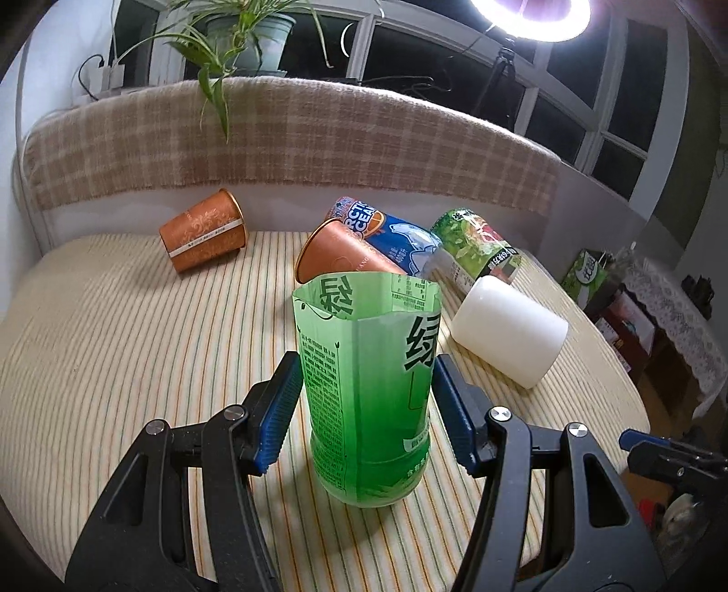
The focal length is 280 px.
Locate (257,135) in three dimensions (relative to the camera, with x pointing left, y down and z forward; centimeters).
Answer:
(12.5, -17.8, 27.4)

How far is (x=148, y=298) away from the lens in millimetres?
214

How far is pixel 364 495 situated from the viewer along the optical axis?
109mm

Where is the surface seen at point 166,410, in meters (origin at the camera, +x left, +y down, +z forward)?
(0.140, 0.086, 0.147)

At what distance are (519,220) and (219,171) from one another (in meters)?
0.519

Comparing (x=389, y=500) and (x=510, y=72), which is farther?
(x=510, y=72)

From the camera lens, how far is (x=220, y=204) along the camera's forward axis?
24.8 centimetres

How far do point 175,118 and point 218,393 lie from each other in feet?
0.977

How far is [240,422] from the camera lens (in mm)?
71

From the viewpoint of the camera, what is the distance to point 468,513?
13.4 cm

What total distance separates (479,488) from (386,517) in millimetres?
71

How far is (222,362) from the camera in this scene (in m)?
0.191

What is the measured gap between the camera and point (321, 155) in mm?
313

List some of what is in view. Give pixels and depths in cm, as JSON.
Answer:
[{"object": "green cut-bottle cup", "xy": [369, 387], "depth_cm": 9.1}, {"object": "red-green cut-bottle cup", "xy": [478, 246], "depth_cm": 27.6}, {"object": "plaid cushion", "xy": [291, 132], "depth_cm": 28.4}, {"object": "blue cut-bottle cup", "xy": [391, 232], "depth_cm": 27.8}]

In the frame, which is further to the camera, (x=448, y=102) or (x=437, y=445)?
(x=448, y=102)

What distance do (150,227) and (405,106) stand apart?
0.374 meters

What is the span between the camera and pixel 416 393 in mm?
97

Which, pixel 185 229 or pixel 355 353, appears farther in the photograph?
pixel 185 229
